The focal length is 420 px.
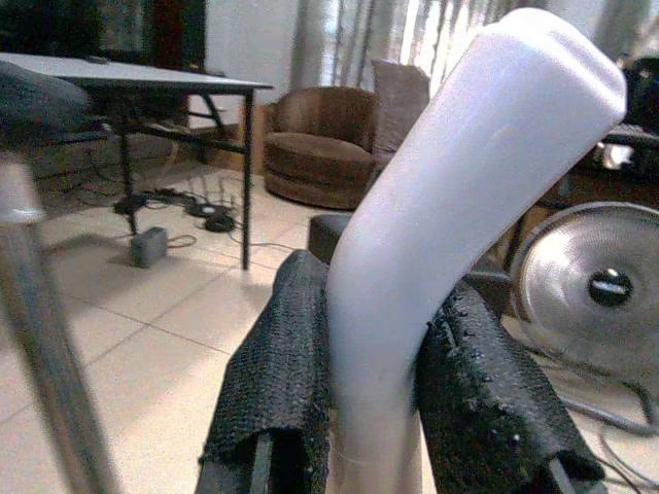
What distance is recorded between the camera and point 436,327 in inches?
2.80

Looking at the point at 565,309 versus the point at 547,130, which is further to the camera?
the point at 565,309

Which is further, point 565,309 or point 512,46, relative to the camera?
point 565,309

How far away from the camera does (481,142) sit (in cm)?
6.3

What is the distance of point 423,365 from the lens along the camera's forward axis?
7.2 cm

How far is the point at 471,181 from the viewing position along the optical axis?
6.4cm

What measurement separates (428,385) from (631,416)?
117.0cm

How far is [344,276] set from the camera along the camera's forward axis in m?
0.074

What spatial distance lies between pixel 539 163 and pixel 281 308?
0.047m

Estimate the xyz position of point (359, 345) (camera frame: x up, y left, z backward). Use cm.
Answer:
(-1.8, -0.5, -7.3)

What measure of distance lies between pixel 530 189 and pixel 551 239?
109.0 cm

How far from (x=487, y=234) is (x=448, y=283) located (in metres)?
0.010

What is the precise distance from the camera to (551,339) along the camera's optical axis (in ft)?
3.346

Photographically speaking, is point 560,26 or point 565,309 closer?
point 560,26

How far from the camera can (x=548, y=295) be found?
1005 millimetres

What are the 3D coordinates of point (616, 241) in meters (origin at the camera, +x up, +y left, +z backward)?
(0.004, -0.669, -0.968)

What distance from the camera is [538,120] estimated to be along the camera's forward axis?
6.1cm

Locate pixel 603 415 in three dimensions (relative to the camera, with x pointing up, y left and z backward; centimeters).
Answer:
(-38.7, -61.6, -93.4)

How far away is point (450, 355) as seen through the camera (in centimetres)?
6.5

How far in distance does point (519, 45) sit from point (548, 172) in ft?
0.063
